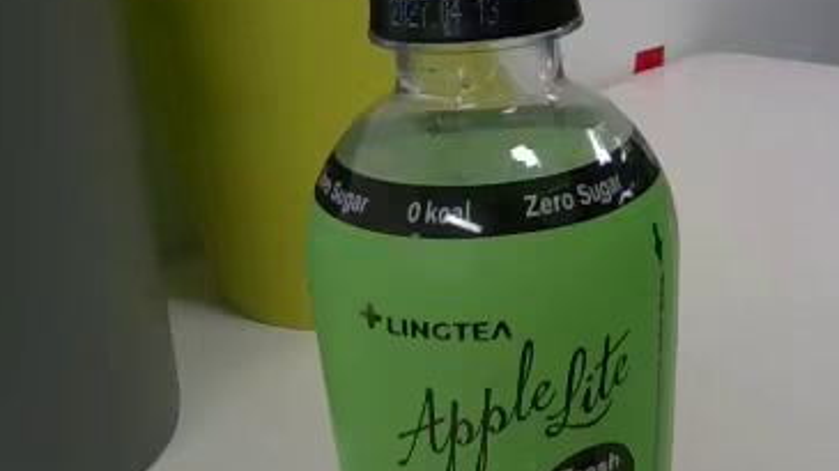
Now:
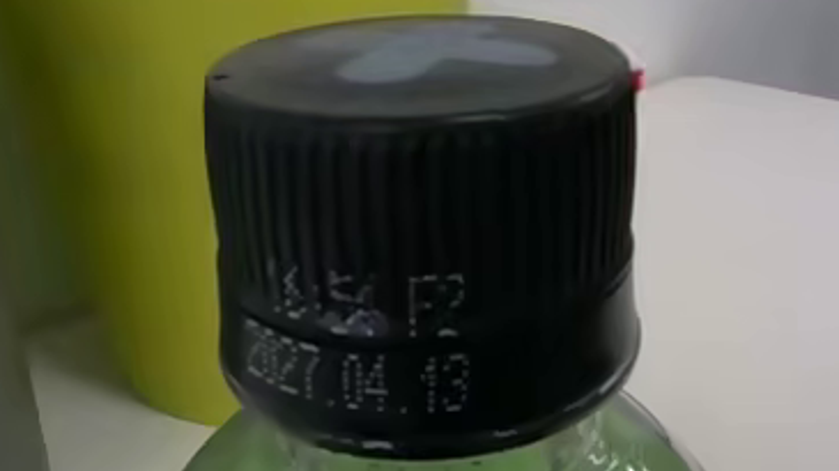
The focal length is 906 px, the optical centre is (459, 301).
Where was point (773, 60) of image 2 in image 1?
[784, 37]
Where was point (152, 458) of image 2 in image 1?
[253, 355]
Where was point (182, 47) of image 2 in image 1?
out of view
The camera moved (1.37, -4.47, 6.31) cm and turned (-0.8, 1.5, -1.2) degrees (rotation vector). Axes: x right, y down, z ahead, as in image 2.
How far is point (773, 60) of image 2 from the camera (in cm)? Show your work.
Match in image 1: (784, 37)
Lens distortion: small
Corrected for the turn = (784, 37) rotated by (0.8, -1.5, 1.2) degrees = (764, 32)
Shift in y = 32 - 60 = -28 px
Pixels from centre = 32 - 301 = -269 px
Depth = (focal length * move down - pixels from centre * move ahead) / shift = (906 * (-4.47) - (-269) * 6.31) / (-28) = (-4049.82 - (-1697.39)) / (-28) = -2352.43 / (-28) = 84.0 cm
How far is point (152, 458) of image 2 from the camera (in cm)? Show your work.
Match in image 1: (253, 355)
Lens distortion: small
Corrected for the turn = (253, 355) rotated by (0.8, -1.5, 1.2) degrees = (227, 338)
Shift in y = 338 - 458 = -120 px
Pixels from centre = 338 - 301 = 37 px
Depth = (focal length * move down - pixels from centre * move ahead) / shift = (906 * (-4.47) - 37 * 6.31) / (-120) = (-4049.82 - 233.47) / (-120) = -4283.29 / (-120) = 35.7 cm
